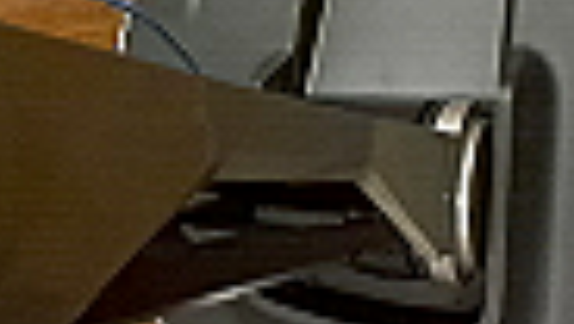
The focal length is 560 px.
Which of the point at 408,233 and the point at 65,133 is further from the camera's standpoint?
the point at 408,233

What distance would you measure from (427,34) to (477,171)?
0.176 m

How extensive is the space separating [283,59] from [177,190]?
36.4cm

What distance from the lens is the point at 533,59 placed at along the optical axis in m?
0.392

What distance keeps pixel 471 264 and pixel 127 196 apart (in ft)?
0.864

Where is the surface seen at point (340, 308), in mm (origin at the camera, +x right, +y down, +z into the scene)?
(42, 115, 450)

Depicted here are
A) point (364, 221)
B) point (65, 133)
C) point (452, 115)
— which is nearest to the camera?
point (65, 133)

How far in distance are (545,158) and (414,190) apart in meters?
0.129

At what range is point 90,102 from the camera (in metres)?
0.132

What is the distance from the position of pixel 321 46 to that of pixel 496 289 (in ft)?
0.883

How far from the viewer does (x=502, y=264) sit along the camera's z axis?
1.181 ft

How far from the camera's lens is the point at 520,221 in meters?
0.365

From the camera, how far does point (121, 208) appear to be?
0.143 meters

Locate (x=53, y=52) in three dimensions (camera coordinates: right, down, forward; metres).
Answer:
(-0.049, -0.023, 0.122)

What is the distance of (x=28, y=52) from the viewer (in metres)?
0.119

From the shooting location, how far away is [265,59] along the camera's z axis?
0.518 m

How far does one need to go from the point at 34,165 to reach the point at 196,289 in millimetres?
86

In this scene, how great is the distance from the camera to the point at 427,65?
18.29 inches

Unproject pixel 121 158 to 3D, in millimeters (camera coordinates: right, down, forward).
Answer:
(-40, -1, 141)

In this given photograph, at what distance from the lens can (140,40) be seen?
61.0 cm

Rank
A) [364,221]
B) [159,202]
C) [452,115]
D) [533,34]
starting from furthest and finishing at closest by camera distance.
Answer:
[533,34], [452,115], [364,221], [159,202]

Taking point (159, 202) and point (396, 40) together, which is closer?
point (159, 202)

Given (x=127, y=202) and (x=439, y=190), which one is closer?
(x=127, y=202)
